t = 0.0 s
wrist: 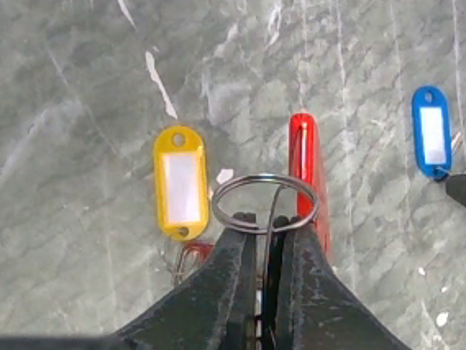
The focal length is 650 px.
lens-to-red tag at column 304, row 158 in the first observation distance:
6.5 inches.
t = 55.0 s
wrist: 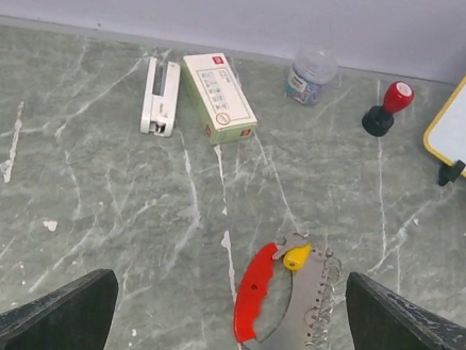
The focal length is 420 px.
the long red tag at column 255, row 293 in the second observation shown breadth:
1.1 inches.
